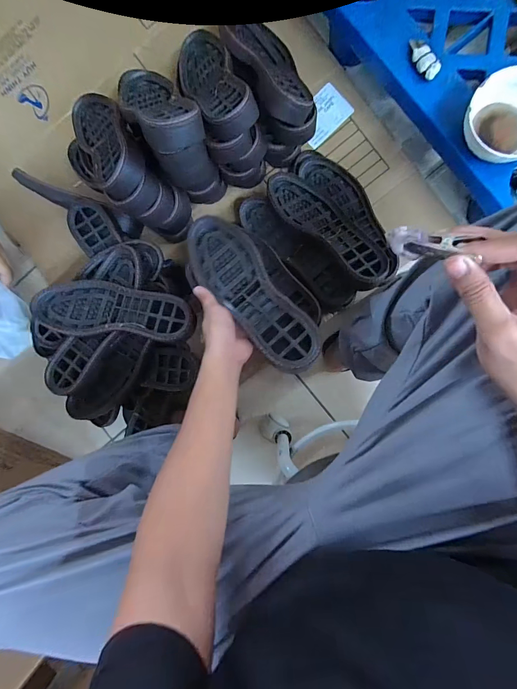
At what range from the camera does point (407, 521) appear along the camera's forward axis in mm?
290

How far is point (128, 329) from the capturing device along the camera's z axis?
0.528 meters

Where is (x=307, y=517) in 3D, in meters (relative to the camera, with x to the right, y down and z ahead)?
(0.048, 0.171, 0.328)

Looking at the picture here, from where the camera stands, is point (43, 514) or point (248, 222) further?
point (248, 222)

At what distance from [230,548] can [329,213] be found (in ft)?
1.776

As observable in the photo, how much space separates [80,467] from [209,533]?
21.6 centimetres

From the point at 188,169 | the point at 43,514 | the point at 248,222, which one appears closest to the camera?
the point at 43,514

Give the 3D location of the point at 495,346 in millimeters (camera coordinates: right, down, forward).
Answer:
(151, 1, 212)

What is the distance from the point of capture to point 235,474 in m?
0.685

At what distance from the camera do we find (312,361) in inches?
16.28

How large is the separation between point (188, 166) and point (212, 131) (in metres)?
0.066

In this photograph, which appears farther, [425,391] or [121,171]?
[121,171]

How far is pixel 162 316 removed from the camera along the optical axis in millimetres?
529

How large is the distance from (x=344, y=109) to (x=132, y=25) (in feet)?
1.532

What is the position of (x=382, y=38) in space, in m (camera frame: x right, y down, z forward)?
(0.188, -0.461, 0.502)

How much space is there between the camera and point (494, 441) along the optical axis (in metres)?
0.269

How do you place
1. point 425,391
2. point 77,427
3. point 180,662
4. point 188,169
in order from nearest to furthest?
point 180,662, point 425,391, point 188,169, point 77,427

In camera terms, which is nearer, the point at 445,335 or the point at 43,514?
the point at 445,335

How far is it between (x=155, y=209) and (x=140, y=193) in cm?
3.4

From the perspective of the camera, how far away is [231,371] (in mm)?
393

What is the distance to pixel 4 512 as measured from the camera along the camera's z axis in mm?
332

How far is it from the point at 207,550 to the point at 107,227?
542mm

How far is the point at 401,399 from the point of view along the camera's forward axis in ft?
1.049
